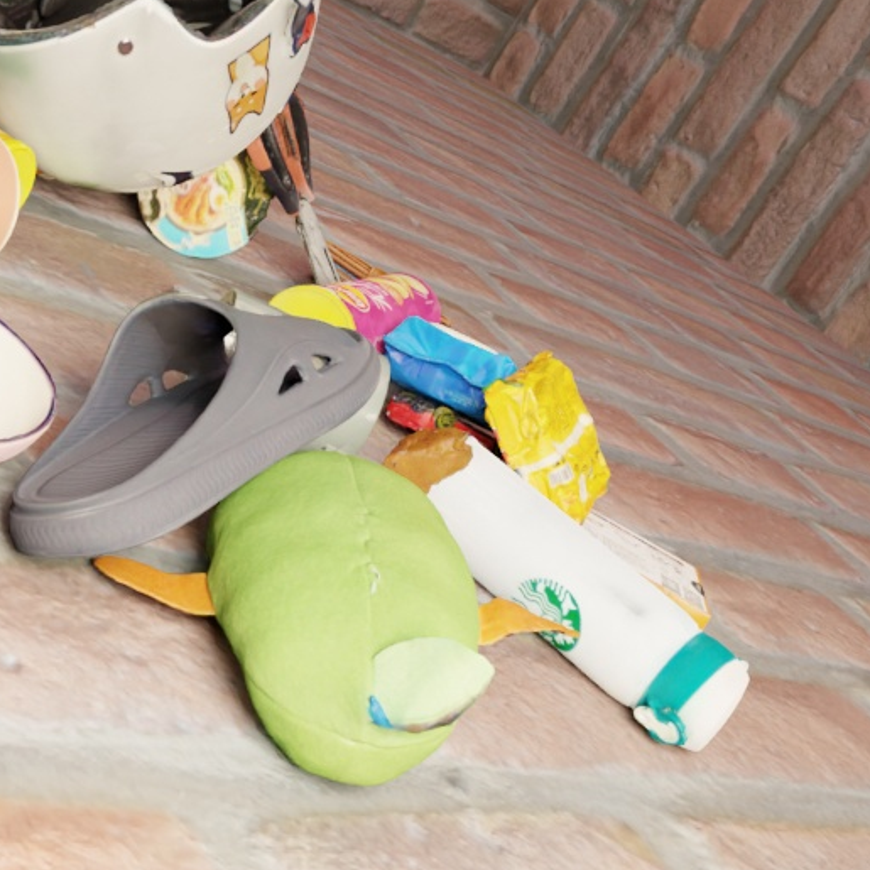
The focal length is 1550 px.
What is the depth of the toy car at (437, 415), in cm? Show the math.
Opposite edges: (383, 409), (500, 446)
Physical span across the line of sight ≈ 8.7 cm
Apparent span = √((500 - 383)² + (446 - 409)²) = 123 px
Distance from the camera = focal length × physical span / apparent span = 1550 × 8.7 / 123 = 109.6 cm
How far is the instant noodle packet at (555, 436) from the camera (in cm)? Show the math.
Opposite edges: (516, 370), (584, 520)
Physical span across the line of sight ≈ 11.0 cm
Apparent span = √((584 - 516)² + (520 - 370)²) = 165 px
Distance from the camera = focal length × physical span / apparent span = 1550 × 11.0 / 165 = 103.3 cm
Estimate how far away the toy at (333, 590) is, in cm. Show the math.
Opposite edges: (229, 495), (438, 750)
Physical span across the line of sight ≈ 15.2 cm
Apparent span = √((438 - 229)² + (750 - 495)²) = 330 px
Distance from the camera = focal length × physical span / apparent span = 1550 × 15.2 / 330 = 71.4 cm
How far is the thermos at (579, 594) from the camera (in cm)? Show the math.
Opposite edges: (441, 477), (725, 722)
Physical span across the line of sight ≈ 22.0 cm
Apparent span = √((725 - 441)² + (722 - 477)²) = 375 px
Distance from the camera = focal length × physical span / apparent span = 1550 × 22.0 / 375 = 90.9 cm
